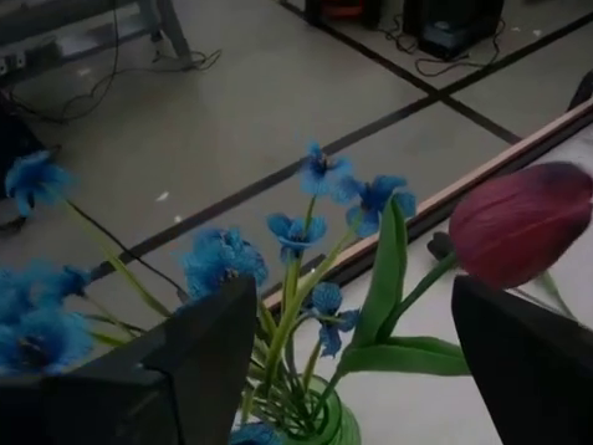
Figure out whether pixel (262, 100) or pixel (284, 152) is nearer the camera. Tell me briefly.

Closer: pixel (284, 152)

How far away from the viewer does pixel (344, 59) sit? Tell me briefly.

Close to 2.53 meters.

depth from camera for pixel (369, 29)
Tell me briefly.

2.72 meters or so.

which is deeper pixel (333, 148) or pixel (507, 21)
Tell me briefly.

Pixel (507, 21), I'd say.

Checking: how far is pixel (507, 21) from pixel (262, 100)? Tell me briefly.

Roughly 1.72 meters in a straight line.

